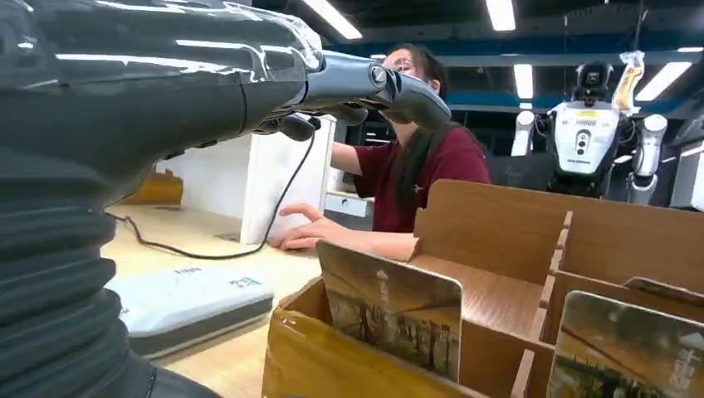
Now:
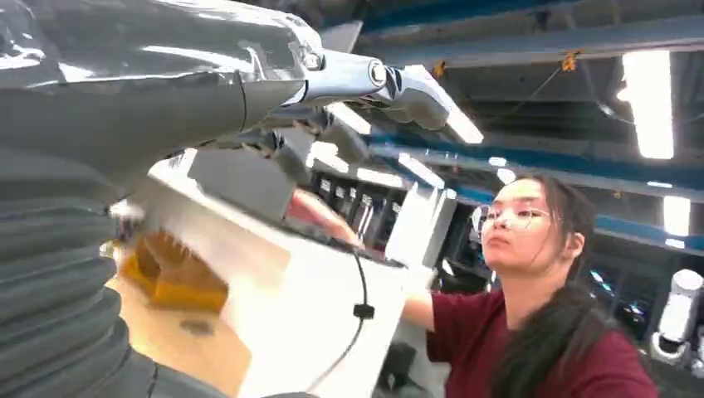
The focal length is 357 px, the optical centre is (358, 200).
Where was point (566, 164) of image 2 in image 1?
[438, 49]
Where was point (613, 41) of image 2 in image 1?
out of view
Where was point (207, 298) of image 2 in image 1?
[171, 192]
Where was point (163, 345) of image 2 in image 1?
[160, 217]
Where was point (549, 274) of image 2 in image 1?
hidden
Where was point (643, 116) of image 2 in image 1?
out of view
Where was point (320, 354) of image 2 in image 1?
[294, 169]
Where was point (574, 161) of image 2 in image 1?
[444, 45]
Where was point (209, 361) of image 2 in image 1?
[201, 221]
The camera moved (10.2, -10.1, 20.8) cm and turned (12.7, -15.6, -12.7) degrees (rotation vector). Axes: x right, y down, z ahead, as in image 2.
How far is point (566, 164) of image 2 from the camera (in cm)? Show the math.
Match in image 1: (438, 49)
Lens distortion: small
Without the rotation = (438, 49) rotated by (-12.7, 15.6, 12.7) degrees = (566, 157)
Shift in y = 157 − 164 = -7 px, too small to triangulate
Depth ≈ 332.9 cm
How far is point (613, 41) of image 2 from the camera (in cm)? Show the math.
Match in image 1: out of view, so can't triangulate
Depth ≈ 197.4 cm
